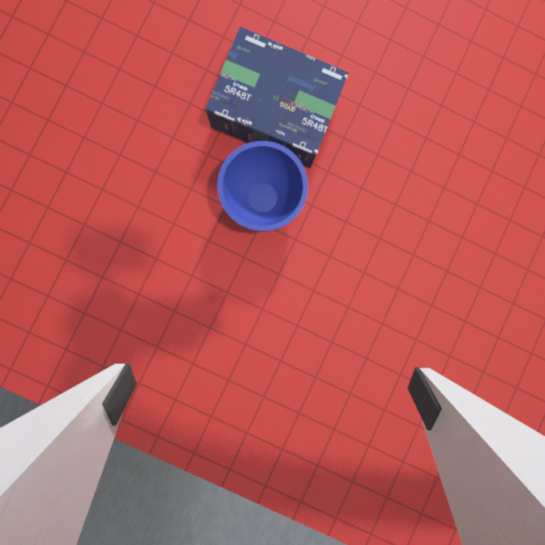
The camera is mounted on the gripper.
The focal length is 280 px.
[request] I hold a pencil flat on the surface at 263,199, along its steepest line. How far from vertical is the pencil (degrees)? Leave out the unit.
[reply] 90
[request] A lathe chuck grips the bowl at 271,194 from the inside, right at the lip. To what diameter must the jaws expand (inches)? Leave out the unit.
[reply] 3.0
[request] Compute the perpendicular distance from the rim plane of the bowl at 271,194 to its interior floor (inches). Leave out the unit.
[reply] 1.5
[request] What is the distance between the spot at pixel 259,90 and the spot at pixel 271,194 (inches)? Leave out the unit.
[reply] 3.9
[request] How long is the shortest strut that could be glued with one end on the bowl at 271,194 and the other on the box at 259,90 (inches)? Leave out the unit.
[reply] 0.3
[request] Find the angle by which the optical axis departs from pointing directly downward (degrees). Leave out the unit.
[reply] 3
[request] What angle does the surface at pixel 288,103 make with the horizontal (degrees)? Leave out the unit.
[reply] 0
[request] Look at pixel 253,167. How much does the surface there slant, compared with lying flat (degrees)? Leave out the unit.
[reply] 52
